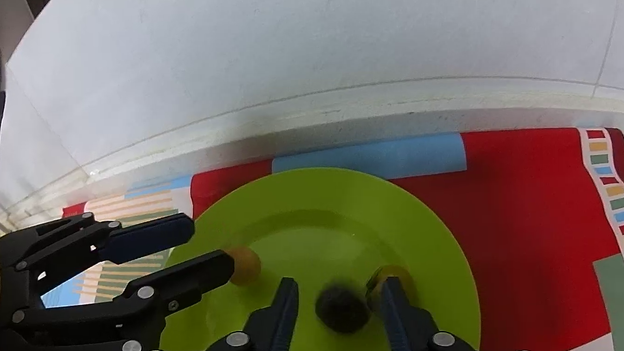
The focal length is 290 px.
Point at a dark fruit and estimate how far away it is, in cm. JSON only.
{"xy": [341, 309], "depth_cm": 15.7}
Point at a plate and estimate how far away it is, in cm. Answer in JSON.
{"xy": [318, 227], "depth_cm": 20.0}
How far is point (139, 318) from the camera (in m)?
0.077
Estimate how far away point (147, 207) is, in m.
0.249
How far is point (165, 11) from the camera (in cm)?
13.6
